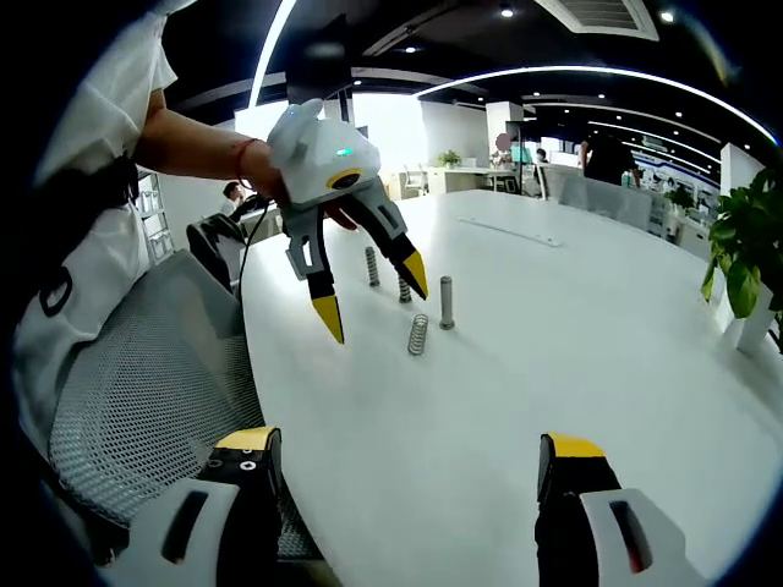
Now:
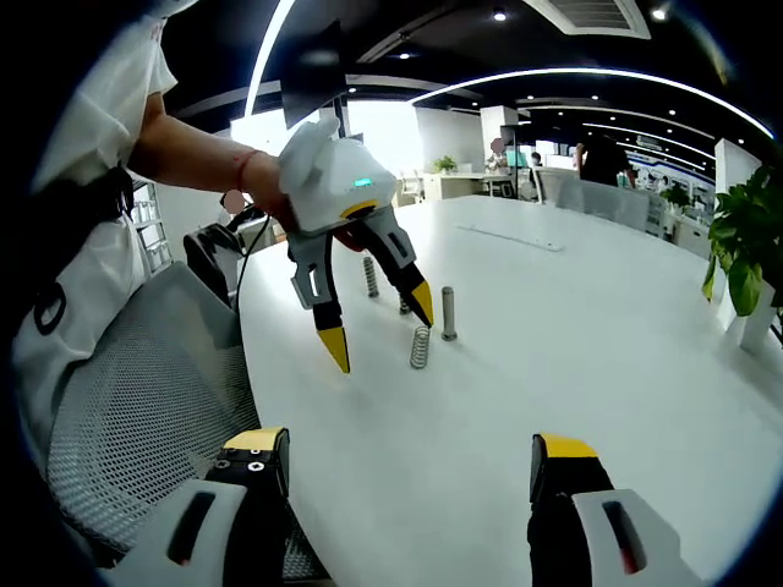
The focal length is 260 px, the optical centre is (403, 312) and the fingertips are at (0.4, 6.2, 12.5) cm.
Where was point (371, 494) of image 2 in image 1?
[366, 484]
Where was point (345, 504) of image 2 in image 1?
[341, 494]
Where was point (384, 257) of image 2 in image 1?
[376, 229]
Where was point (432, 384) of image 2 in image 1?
[430, 374]
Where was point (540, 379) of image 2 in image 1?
[538, 372]
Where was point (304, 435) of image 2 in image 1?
[301, 424]
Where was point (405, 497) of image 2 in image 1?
[401, 487]
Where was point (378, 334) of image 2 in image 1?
[377, 320]
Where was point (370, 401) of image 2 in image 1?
[367, 390]
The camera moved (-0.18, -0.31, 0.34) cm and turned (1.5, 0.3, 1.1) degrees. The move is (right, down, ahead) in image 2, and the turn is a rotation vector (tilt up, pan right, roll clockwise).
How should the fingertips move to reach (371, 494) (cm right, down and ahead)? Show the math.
In image 1: (366, 484)
Lens distortion: too large to triangulate
Estimated depth ≈ 14.1 cm
Right of the camera ≈ -2.2 cm
Down from the camera ≈ 12.1 cm
Offset = (right, down, depth) - fingertips = (-2.2, 12.1, 14.1) - (0.4, 6.2, 12.5) = (-2.6, 5.9, 1.6) cm
Between the fingers? no
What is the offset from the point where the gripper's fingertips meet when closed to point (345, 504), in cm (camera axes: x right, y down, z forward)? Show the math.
In image 1: (341, 494)
Lens distortion: too large to triangulate
Estimated depth ≈ 13.5 cm
Right of the camera ≈ -3.9 cm
Down from the camera ≈ 12.8 cm
Offset = (right, down, depth) - fingertips = (-3.9, 12.8, 13.5) - (0.4, 6.2, 12.5) = (-4.3, 6.6, 1.0) cm
Between the fingers? no
